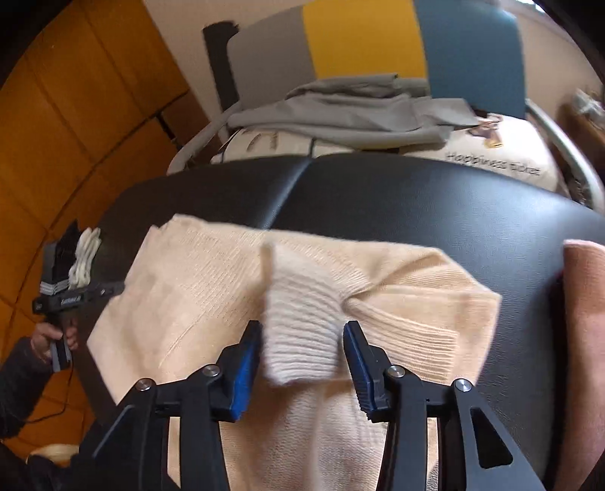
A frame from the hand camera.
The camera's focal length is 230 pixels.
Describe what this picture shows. A two-jawed black and blue gripper holds part of a beige knit garment on a black padded surface, with a chair behind it and a person's hand holding a black device at the left.
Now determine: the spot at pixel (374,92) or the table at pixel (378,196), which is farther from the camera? The spot at pixel (374,92)
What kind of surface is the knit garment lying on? It is lying on a smooth black padded surface that looks like leather.
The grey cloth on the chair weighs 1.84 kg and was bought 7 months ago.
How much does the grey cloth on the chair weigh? The grey cloth weighs 1.84 kg.
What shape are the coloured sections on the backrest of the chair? They are broad, roughly rectangular vertical bands.
